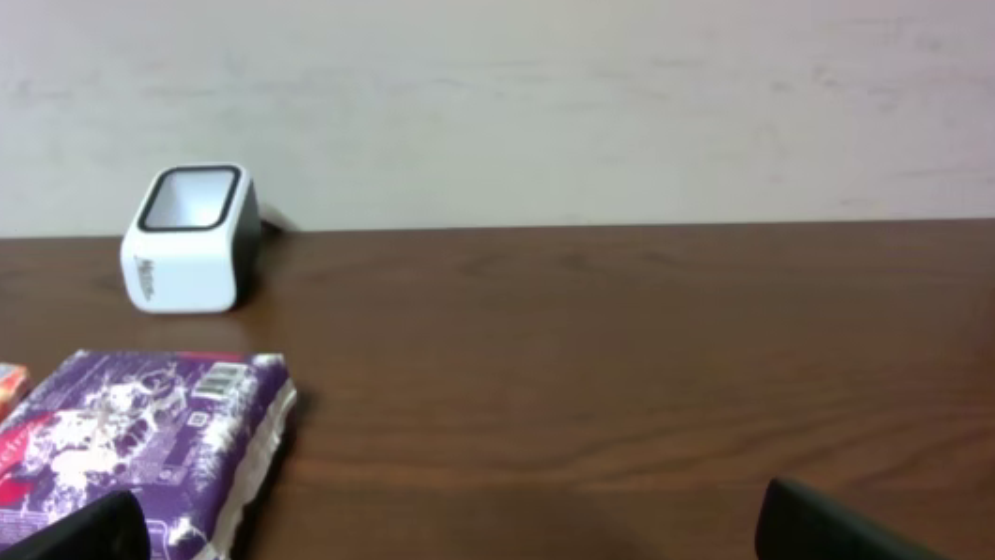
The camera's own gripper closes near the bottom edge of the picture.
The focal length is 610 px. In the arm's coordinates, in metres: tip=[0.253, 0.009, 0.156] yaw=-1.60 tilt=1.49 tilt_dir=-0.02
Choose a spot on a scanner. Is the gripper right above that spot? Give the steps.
Scanner: pixel (194, 235)
Going straight down, the gripper lands: below the picture
Offset right in the picture ≈ -0.193 m
Offset up in the picture ≈ 0.363 m
Picture right, in the arm's axes = (cos(yaw), sin(yaw)) = (cos(-1.60), sin(-1.60)) = (-0.029, -1.000)
Picture up, in the arm's axes = (-sin(yaw), cos(yaw)) = (1.000, -0.029)
Move = offset right × picture right + offset up × picture up = -0.193 × (-0.029, -1.000) + 0.363 × (1.000, -0.029) = (0.369, 0.182) m
Target = tip + move = (0.253, 0.009) + (0.369, 0.182) = (0.622, 0.191) m
Distance to move = √(0.369² + 0.182²) = 0.411 m
Lined up (within 0.02 m)? 0.411 ≥ 0.02, so no
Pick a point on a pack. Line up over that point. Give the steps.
Pack: pixel (111, 465)
Going straight down, the gripper lands: below the picture
Offset right in the picture ≈ -0.147 m
Offset up in the picture ≈ 0.129 m
Picture right, in the arm's axes = (cos(yaw), sin(yaw)) = (cos(-1.60), sin(-1.60)) = (-0.029, -1.000)
Picture up, in the arm's axes = (-sin(yaw), cos(yaw)) = (1.000, -0.029)
Move = offset right × picture right + offset up × picture up = -0.147 × (-0.029, -1.000) + 0.129 × (1.000, -0.029) = (0.133, 0.143) m
Target = tip + move = (0.253, 0.009) + (0.133, 0.143) = (0.386, 0.152) m
Distance to move = √(0.133² + 0.143²) = 0.195 m
Lined up to begin with (within 0.02 m)? 0.195 ≥ 0.02, so no
